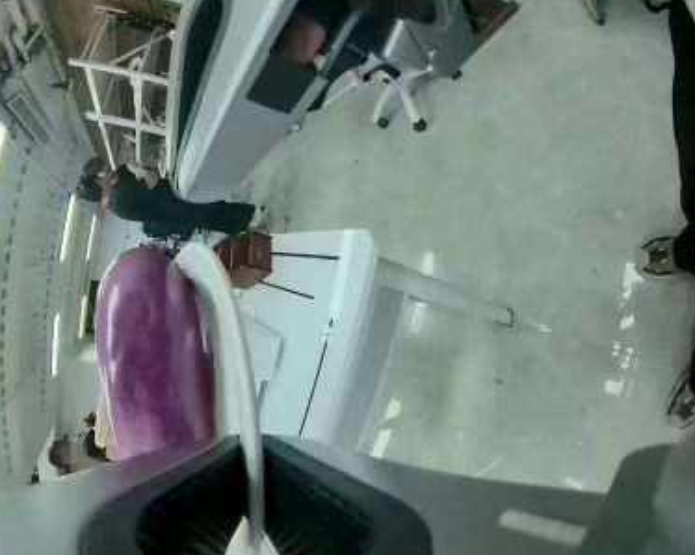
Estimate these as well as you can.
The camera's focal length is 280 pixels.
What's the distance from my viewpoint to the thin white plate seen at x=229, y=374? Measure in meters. Approx. 0.10 meters.
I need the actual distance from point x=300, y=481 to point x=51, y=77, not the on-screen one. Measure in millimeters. Approx. 3733 millimeters.
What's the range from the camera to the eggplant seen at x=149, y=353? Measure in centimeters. Approx. 9 centimeters.
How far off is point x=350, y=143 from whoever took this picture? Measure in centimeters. Approx. 184 centimeters.
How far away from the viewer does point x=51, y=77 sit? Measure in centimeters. Approx. 146 centimeters.
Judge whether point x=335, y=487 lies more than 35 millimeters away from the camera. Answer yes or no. Yes.
